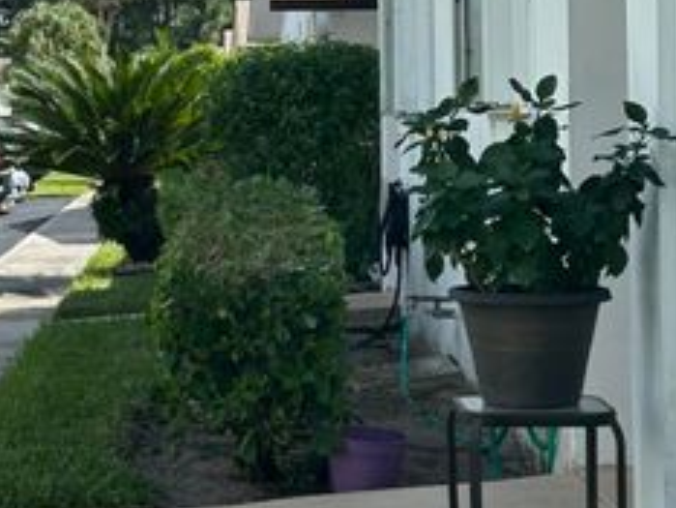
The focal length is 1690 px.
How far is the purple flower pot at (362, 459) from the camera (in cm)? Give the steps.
Edges: (330, 460), (404, 460)
Physical span ≈ 29.2 cm
Span in pixels = 404 - 330 = 74 px
Distance from the camera = focal length × physical span / span in pixels = 1690 × 29.2 / 74 = 666.9 cm
